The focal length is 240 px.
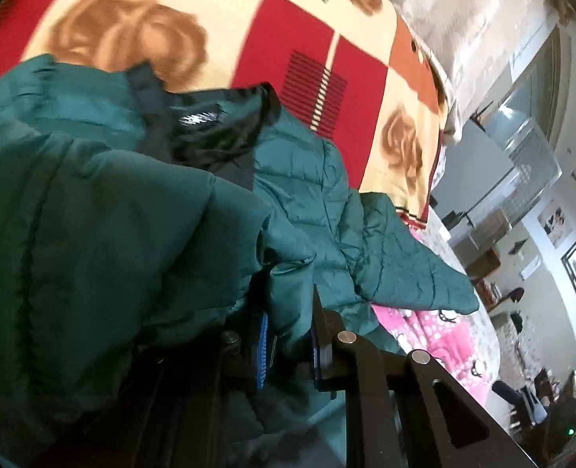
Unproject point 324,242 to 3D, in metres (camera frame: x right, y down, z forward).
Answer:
(0.044, 0.010, 0.295)

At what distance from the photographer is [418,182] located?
1.718 ft

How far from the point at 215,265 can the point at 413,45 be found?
2.069ft

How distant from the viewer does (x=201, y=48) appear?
0.203 m

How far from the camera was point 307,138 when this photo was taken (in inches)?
11.62

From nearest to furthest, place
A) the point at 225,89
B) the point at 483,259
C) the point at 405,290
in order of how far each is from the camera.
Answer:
the point at 225,89 → the point at 405,290 → the point at 483,259

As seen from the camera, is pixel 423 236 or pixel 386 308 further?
pixel 423 236

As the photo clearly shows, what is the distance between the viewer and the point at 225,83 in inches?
9.35

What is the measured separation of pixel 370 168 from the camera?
16.80 inches

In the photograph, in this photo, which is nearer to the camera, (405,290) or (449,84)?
(405,290)

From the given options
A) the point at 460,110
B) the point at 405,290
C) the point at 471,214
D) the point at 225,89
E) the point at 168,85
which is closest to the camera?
the point at 168,85

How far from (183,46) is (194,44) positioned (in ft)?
0.046

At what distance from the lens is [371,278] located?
1.033 ft

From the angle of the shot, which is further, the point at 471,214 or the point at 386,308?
the point at 471,214

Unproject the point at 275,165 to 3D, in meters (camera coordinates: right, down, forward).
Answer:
(-0.014, -0.076, 0.262)

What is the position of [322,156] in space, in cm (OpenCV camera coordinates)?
(4.5, -10.2, 30.8)

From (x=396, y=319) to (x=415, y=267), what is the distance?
0.106 m

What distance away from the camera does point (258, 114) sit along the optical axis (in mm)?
245

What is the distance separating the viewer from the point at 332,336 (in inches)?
3.12

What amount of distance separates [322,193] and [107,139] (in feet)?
0.814

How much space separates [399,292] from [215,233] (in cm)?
36.1

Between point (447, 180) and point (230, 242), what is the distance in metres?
1.176

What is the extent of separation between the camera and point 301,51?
27.1cm
